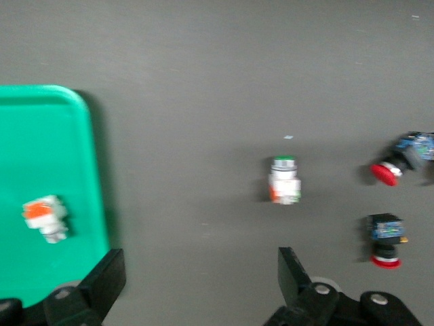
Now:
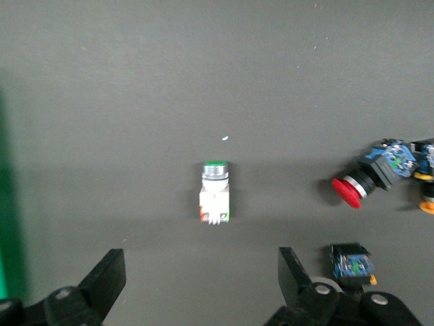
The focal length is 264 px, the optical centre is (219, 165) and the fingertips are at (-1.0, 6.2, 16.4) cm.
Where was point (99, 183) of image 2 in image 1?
[185, 178]
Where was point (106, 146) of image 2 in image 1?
[191, 148]
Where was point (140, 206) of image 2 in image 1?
[220, 194]
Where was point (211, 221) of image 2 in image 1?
[282, 202]
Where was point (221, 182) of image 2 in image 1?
[291, 172]
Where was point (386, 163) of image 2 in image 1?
[414, 151]
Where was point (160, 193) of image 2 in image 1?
[237, 183]
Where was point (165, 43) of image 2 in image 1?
[241, 63]
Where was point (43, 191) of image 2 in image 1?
[138, 188]
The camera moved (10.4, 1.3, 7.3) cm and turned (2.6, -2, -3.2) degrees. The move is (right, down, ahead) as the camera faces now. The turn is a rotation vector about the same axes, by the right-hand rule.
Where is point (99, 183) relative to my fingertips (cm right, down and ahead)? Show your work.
In image 1: (185, 178)
Lens distortion: small
Corrected for the turn = (185, 178) rotated by (-2.6, 2, 3.2) degrees = (193, 188)
Disparity in x = 193 - 99 = 94 px
Pixels from centre = 193 - 219 = -26 px
Depth = (focal length * move right - pixels from centre * move ahead) / disparity = (264 * 10.4 - (-26) * 7.3) / 94 = (2745.6 - (-189.8)) / 94 = 2935.4 / 94 = 31.2 cm
Right of the camera ~ -14.3 cm
Down from the camera ~ 2.0 cm
From the fingertips = (right, down, depth) - fingertips = (-14.3, 2.0, 31.2) - (-1.0, 6.2, 16.4) = (-13.3, -4.2, 14.8) cm
If I closed now, would that point be between the fingertips? no
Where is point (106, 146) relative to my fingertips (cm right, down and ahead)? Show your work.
In image 1: (191, 148)
Lens distortion: small
Corrected for the turn = (191, 148) rotated by (-2.6, 2, 3.2) degrees = (201, 159)
Disparity in x = 201 - 106 = 95 px
Pixels from centre = 201 - 219 = -18 px
Depth = (focal length * move right - pixels from centre * move ahead) / disparity = (264 * 10.4 - (-18) * 7.3) / 95 = (2745.6 - (-131.4)) / 95 = 2877 / 95 = 30.3 cm
Right of the camera ~ -13.1 cm
Down from the camera ~ -2.3 cm
From the fingertips = (right, down, depth) - fingertips = (-13.1, -2.3, 30.3) - (-1.0, 6.2, 16.4) = (-12.1, -8.5, 13.9) cm
If I closed now, would that point be between the fingertips? no
